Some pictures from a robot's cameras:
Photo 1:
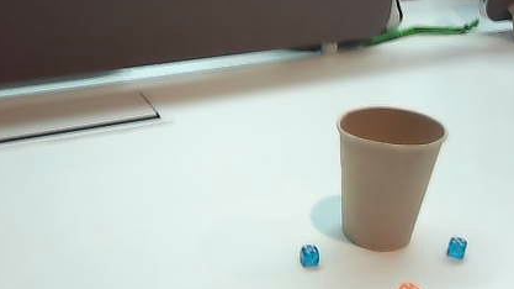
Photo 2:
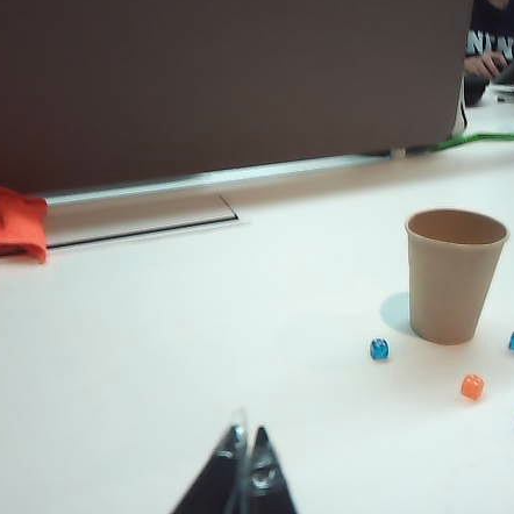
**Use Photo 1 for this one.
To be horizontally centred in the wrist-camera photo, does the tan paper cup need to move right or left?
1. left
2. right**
1

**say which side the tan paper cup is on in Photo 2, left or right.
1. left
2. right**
2

